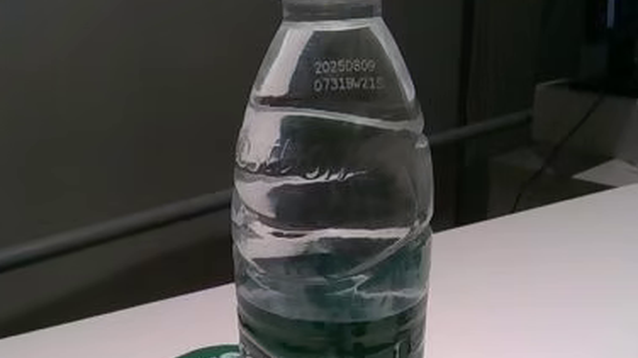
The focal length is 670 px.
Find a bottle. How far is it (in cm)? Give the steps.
Position in the image: (331, 206)
Edge pixels: (233, 232), (430, 241)
Apparent size = √((430 − 233)² + (241 − 232)²) = 197 px
Real size ≈ 6.1 cm
Depth = focal length × real size ÷ apparent size = 670 × 6.1 ÷ 197 = 20.7 cm
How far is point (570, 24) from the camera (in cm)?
113.9
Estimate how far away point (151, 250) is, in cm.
88.5
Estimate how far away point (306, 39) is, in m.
0.188
